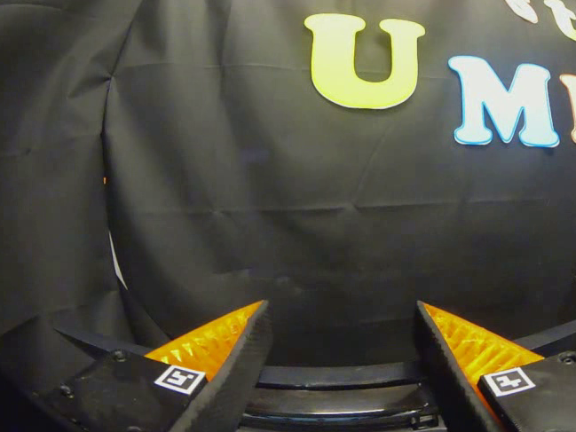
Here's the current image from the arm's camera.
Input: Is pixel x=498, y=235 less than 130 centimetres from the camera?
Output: yes
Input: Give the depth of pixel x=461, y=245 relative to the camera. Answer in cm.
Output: Approximately 64.9 centimetres.
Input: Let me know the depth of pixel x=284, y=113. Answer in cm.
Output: Its depth is about 60.9 centimetres.
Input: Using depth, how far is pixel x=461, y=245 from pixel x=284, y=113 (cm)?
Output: approx 57.7 centimetres
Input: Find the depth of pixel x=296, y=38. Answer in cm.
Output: Looks like 58.0 centimetres.
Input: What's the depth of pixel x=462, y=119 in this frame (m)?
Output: Somewhere near 0.593 metres.
